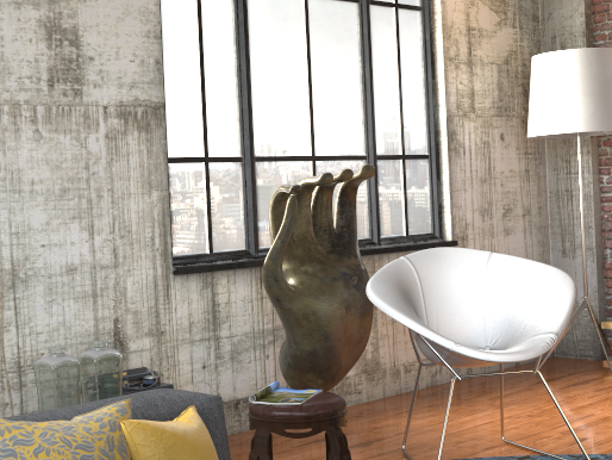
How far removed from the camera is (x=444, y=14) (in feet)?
24.6

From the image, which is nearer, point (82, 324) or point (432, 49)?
point (82, 324)

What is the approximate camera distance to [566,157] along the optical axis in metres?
8.28

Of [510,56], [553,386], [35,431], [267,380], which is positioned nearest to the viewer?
[35,431]

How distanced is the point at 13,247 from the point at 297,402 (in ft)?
5.35

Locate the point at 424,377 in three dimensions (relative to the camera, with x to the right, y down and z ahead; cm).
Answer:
(79, 99, 728)

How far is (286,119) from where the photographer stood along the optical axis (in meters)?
6.51

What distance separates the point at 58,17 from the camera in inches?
205

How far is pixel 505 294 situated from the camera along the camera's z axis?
5.46m

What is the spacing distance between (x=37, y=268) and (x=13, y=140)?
25.3 inches

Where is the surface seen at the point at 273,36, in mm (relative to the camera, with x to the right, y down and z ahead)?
(-201, -1183, 6440)

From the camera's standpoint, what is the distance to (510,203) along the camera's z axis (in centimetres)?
804

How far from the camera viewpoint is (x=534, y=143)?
8.28 metres

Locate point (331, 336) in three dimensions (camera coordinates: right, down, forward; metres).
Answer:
(0.13, 0.57, 5.66)

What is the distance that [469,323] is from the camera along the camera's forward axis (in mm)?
5500

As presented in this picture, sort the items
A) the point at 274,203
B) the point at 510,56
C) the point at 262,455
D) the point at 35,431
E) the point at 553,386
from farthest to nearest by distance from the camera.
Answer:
the point at 510,56, the point at 553,386, the point at 274,203, the point at 262,455, the point at 35,431

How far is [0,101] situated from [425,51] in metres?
3.48

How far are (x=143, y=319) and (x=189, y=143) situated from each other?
41.8 inches

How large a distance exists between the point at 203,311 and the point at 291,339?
0.56 meters

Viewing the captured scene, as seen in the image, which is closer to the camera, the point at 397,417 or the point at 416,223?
the point at 397,417

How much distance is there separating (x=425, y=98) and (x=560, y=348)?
2.34 meters

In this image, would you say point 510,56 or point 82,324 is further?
point 510,56

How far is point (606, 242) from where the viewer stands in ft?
26.9
